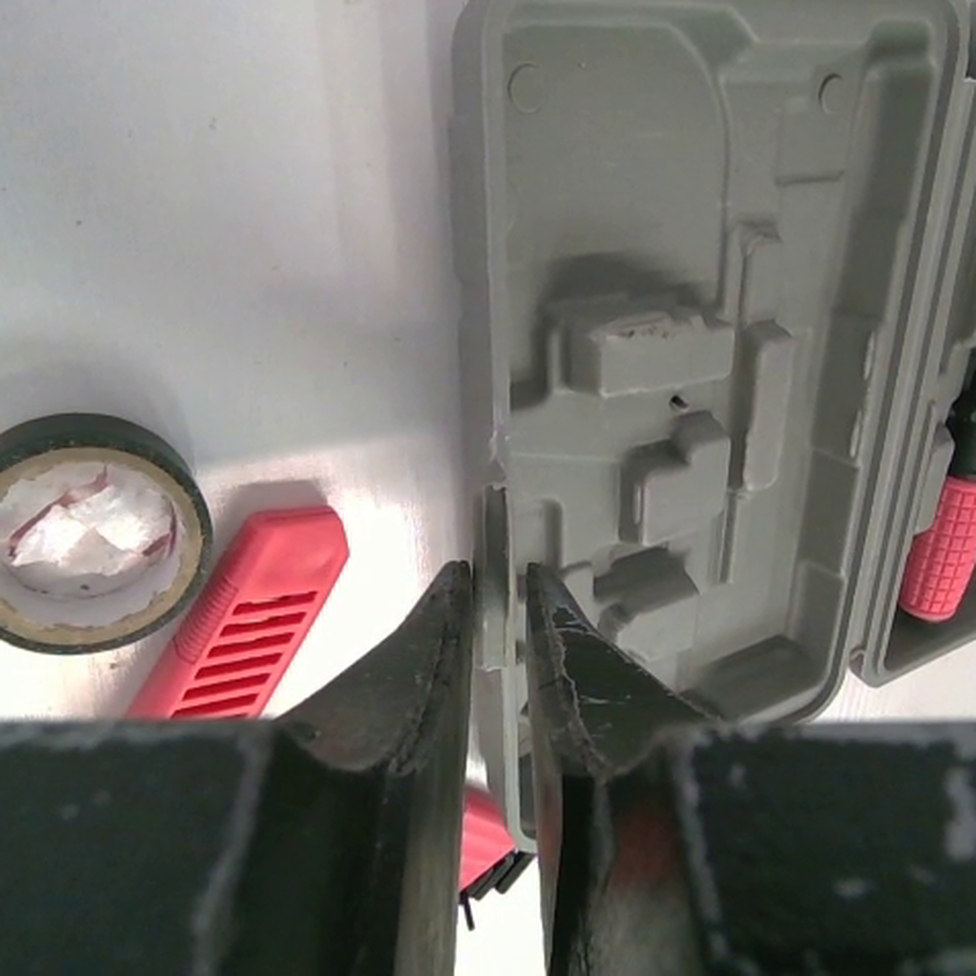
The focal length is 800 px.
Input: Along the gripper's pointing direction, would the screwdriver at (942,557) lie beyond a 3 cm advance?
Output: yes
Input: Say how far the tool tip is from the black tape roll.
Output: 8.2 cm
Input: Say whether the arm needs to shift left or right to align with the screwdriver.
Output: right
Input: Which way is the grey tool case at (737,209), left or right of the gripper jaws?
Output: right
